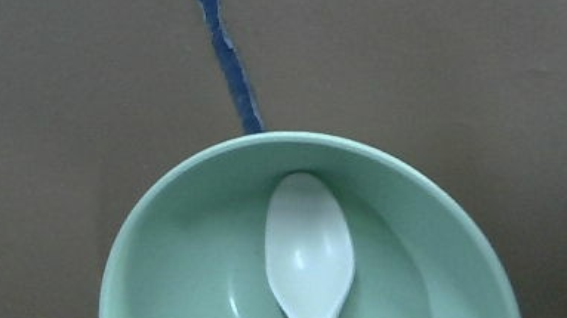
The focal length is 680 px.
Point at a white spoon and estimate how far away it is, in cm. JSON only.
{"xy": [308, 246], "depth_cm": 25.1}
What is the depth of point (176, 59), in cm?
27.7
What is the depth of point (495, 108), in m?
0.250
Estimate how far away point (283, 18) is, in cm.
26.5
